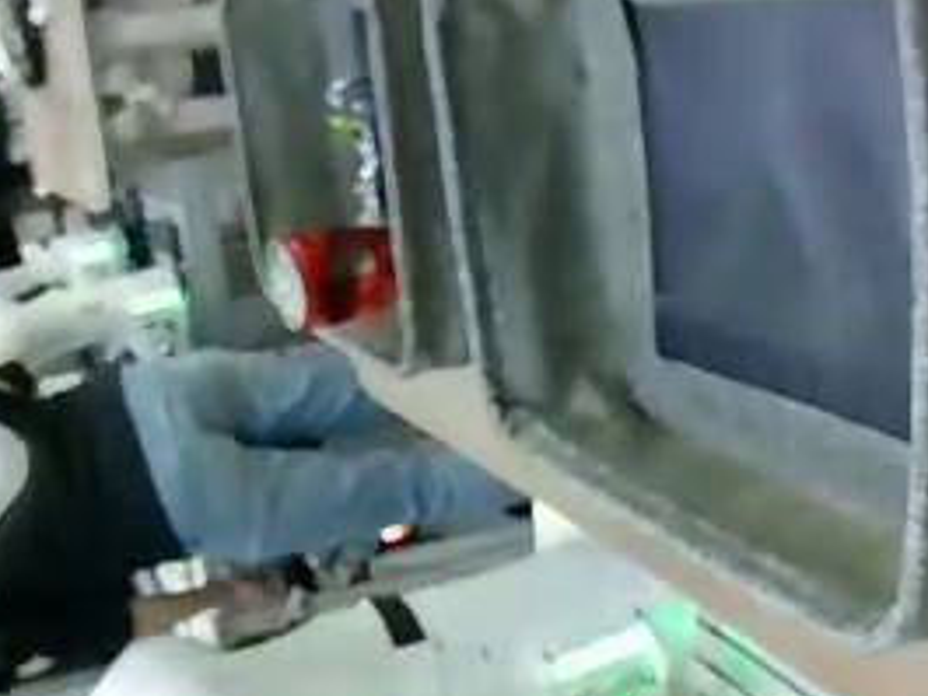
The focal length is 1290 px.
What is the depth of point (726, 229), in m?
0.48
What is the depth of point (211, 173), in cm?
225.0
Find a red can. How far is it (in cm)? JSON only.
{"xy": [334, 278], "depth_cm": 67.1}
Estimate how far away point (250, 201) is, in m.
0.88
